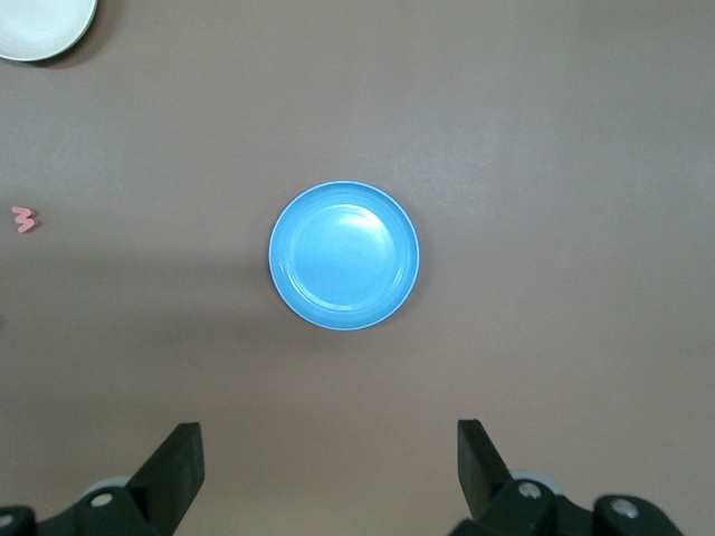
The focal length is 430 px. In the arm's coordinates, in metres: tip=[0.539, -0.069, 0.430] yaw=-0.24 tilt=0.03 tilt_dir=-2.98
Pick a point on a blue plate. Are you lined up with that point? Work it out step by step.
Blue plate: at (344, 256)
Going straight down, the gripper lands at: (356, 273)
Offset right in the image: about -0.016 m
Offset up in the image: about 0.024 m
Image right, in the arm's axes = (cos(yaw), sin(yaw)) = (cos(-0.24), sin(-0.24)) = (0.971, -0.238)
Image up, in the arm's axes = (-sin(yaw), cos(yaw)) = (0.238, 0.971)
Move = offset right * image right + offset up * image up = -0.016 * (0.971, -0.238) + 0.024 * (0.238, 0.971) = (-0.010, 0.027) m
Goal = tip + move = (0.539, -0.069) + (-0.010, 0.027) = (0.529, -0.042) m
Length of the move = sqrt((-0.010)^2 + 0.027^2) = 0.029 m
Lined up (within 0.02 m)? 0.029 >= 0.02, so no
